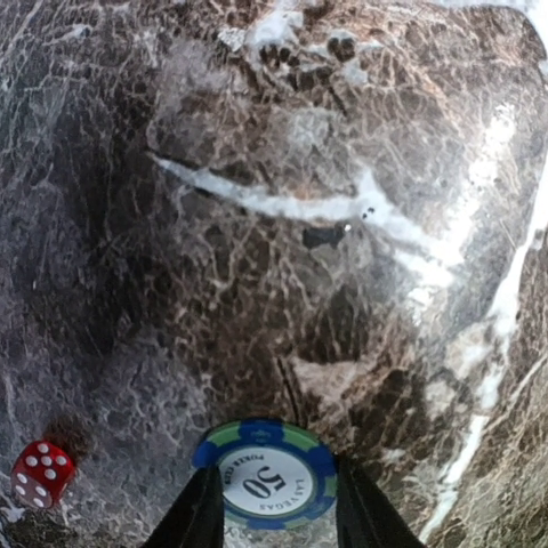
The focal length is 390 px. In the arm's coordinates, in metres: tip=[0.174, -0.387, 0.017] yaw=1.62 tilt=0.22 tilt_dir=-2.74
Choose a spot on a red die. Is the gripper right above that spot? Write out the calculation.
Red die: pixel (43, 470)
Where the gripper would land: (280, 483)
Gap right in the picture ≈ -0.068 m
Gap up in the picture ≈ -0.001 m
Picture right, in the arm's axes = (cos(yaw), sin(yaw)) = (cos(1.62), sin(1.62)) = (-0.049, 0.999)
Picture up, in the arm's axes = (-sin(yaw), cos(yaw)) = (-0.999, -0.049)
Move = gap right · picture right + gap up · picture up = -0.068 · (-0.049, 0.999) + (-0.001) · (-0.999, -0.049) = (0.004, -0.068) m
Target = tip + move = (0.174, -0.387) + (0.004, -0.068) = (0.178, -0.455) m
Distance to move = √(0.004² + (-0.068)²) = 0.068 m
Lined up (within 0.02 m)? 0.068 ≥ 0.02, so no
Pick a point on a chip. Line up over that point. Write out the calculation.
Chip: pixel (276, 468)
Where the gripper would land: (280, 483)
Gap right in the picture ≈ -0.001 m
Gap up in the picture ≈ 0.006 m
Picture right, in the arm's axes = (cos(yaw), sin(yaw)) = (cos(1.62), sin(1.62)) = (-0.049, 0.999)
Picture up, in the arm's axes = (-sin(yaw), cos(yaw)) = (-0.999, -0.049)
Move = gap right · picture right + gap up · picture up = -0.001 · (-0.049, 0.999) + 0.006 · (-0.999, -0.049) = (-0.006, -0.001) m
Target = tip + move = (0.174, -0.387) + (-0.006, -0.001) = (0.168, -0.388) m
Distance to move = √((-0.006)² + (-0.001)²) = 0.006 m
Lined up to begin with (within 0.02 m)? 0.006 < 0.02, so yes
